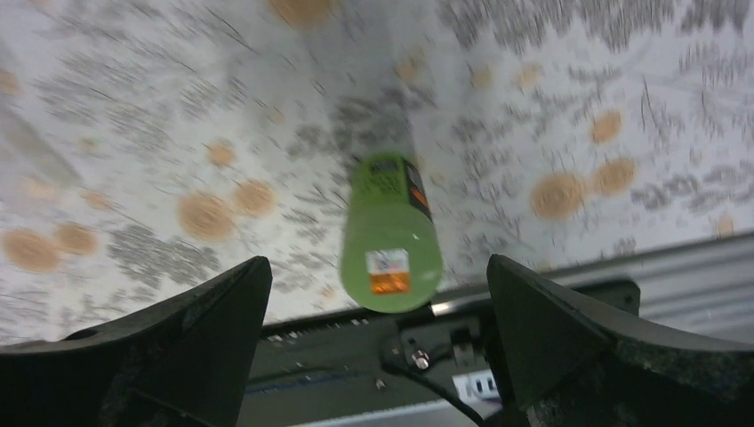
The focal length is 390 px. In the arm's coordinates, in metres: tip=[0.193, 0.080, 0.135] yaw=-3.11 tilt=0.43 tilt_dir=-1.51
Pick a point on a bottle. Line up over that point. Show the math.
Bottle: at (391, 258)
Where the gripper would land: (379, 231)
Error right in the image ≈ 0.006 m
Error up in the image ≈ -0.012 m
Image right, in the arm's axes = (cos(yaw), sin(yaw)) = (cos(-3.11), sin(-3.11)) = (-1.000, -0.032)
Image up, in the arm's axes = (-sin(yaw), cos(yaw)) = (0.032, -1.000)
Move = error right · image right + error up · image up = 0.006 · (-1.000, -0.032) + (-0.012) · (0.032, -1.000) = (-0.006, 0.012) m
New position = tip + move = (0.193, 0.080) + (-0.006, 0.012) = (0.187, 0.092) m
Length of the move = √((-0.006)² + 0.012²) = 0.013 m
Lined up before the move (within 0.02 m)? 0.013 < 0.02, so yes
